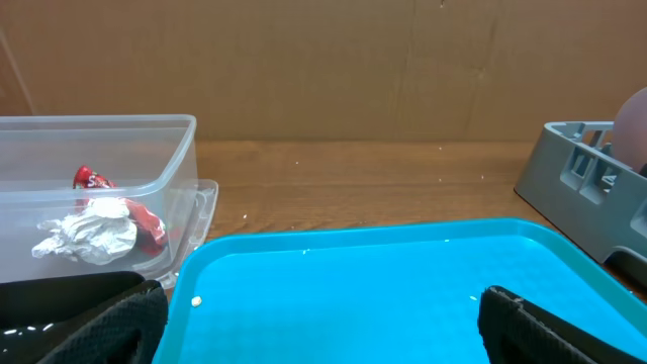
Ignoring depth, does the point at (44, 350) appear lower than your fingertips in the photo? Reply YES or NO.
YES.

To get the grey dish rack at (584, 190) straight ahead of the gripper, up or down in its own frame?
Down.

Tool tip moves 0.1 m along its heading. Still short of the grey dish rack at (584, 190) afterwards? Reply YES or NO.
YES.

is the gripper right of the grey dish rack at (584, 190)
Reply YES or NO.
NO.

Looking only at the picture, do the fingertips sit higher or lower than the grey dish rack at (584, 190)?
Lower.

